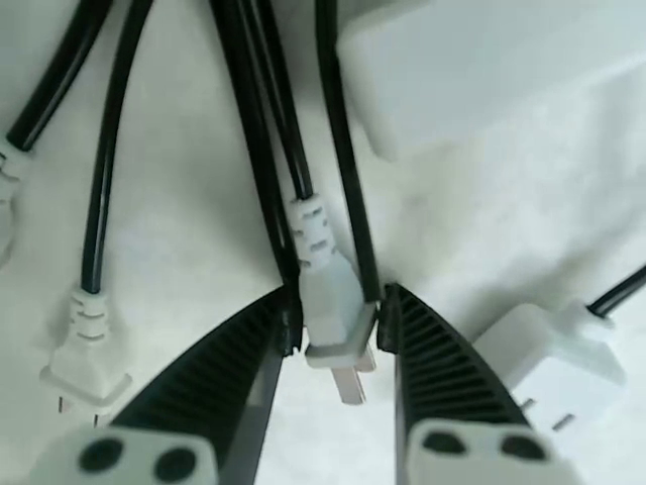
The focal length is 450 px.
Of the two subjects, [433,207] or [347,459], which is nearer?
[433,207]

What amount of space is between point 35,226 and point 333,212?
0.076 meters

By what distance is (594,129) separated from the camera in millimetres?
97

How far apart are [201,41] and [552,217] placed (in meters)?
0.087

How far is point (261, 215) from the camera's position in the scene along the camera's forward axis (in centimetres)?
11.1

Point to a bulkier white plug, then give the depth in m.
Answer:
[545,369], 0.106 m

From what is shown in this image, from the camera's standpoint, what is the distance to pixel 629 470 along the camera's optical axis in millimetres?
150

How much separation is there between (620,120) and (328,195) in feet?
0.210

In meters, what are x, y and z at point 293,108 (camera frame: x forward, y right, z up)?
(0.095, -0.008, 0.028)

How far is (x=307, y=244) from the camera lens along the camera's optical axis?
100 millimetres

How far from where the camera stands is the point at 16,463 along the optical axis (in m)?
0.169

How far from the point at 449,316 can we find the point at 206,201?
2.77 inches

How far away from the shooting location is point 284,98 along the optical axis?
3.69 inches

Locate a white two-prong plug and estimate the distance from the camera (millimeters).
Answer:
(332, 304), 102 millimeters

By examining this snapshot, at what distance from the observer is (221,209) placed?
11.1 cm

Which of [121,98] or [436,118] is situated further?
[121,98]

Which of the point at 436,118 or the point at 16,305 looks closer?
the point at 436,118

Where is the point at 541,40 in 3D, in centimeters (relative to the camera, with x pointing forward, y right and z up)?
(6.0, 2.8, 2.7)

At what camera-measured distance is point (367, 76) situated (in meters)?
0.063
